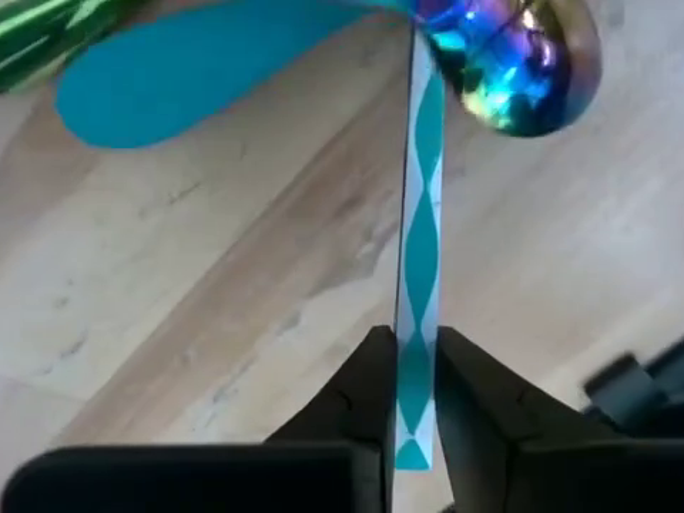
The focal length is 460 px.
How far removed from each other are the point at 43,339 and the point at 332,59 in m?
0.100

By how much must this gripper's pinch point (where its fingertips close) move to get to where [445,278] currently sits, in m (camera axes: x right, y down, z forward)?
(0.016, -0.013, 0.034)

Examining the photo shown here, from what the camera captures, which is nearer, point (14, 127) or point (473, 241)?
point (14, 127)

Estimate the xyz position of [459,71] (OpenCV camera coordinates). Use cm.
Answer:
(2.2, -3.5, 8.6)

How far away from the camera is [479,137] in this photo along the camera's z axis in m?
0.116

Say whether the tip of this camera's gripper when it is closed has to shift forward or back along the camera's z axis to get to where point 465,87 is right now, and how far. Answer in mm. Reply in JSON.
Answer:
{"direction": "back", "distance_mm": 21}

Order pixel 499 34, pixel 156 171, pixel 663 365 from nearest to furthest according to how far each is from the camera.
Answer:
pixel 499 34 → pixel 156 171 → pixel 663 365

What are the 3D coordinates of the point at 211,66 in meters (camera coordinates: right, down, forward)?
(-0.025, -0.037, 0.090)

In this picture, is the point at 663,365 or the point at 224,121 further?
the point at 663,365

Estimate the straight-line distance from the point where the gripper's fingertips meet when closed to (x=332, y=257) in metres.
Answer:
0.033

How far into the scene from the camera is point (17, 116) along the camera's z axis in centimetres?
9.0

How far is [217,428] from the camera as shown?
15.8 cm

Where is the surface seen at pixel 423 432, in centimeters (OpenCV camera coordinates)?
(1.6, 3.4, 8.8)

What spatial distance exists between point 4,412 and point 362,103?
12.8cm

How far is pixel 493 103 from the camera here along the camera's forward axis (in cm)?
8.7

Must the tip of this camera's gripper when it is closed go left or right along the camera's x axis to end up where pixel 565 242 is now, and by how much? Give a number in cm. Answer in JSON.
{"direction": "right", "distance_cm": 5.7}

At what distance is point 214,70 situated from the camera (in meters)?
0.091

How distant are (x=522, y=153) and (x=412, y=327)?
0.063 m

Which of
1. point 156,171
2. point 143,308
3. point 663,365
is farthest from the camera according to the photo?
point 663,365

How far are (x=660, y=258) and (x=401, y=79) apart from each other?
128 mm

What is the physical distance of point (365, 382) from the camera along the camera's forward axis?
0.246ft

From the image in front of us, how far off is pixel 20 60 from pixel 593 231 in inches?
6.07

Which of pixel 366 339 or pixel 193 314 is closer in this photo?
pixel 366 339

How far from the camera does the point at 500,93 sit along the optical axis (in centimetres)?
8.6

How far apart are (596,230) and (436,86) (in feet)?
0.299

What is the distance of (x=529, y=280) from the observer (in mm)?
153

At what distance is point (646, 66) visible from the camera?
11.5cm
